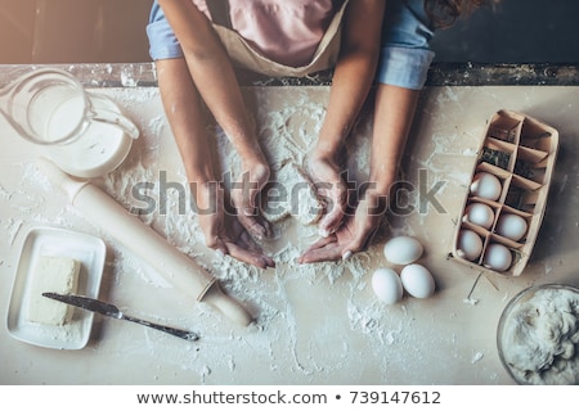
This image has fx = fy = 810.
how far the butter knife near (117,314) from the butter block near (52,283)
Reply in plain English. Approximately 4.1 in.
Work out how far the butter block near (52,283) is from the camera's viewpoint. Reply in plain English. The depth is 45.6 in.
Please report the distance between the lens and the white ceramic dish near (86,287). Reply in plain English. About 46.0 in from the camera.
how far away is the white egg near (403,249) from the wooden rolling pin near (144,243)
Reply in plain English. Around 14.5 in, point to point.
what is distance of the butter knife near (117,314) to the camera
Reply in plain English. The depth is 45.7 in.
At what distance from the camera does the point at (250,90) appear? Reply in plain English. It's roughly 46.3 in from the lens.
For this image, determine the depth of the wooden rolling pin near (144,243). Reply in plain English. 45.5 in.
